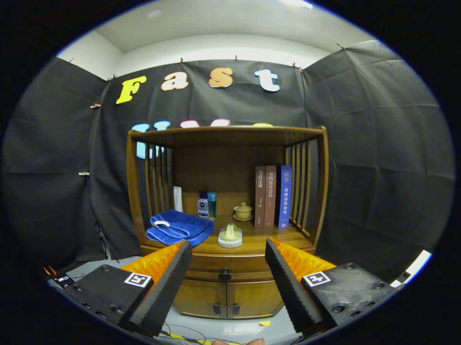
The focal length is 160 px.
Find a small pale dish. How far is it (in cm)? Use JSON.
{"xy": [230, 235], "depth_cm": 42.6}
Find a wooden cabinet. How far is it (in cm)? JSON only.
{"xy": [226, 201], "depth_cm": 71.7}
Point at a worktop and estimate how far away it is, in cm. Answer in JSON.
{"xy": [255, 242], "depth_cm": 45.0}
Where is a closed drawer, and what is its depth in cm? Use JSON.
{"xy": [226, 269], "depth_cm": 37.5}
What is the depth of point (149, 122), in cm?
99.3
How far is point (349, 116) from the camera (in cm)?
69.3
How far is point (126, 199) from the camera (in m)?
1.04
